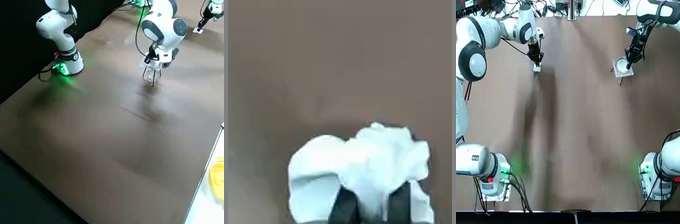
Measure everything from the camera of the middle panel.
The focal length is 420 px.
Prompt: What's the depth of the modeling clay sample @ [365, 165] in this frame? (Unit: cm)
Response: Around 15 cm.

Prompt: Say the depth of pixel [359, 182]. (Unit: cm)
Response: Around 15 cm.

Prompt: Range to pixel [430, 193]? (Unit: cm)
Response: Around 17 cm.

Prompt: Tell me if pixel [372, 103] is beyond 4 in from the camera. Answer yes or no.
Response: Yes.

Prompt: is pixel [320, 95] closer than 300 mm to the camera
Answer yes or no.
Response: Yes.

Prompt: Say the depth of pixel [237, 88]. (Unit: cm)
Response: Around 16 cm.

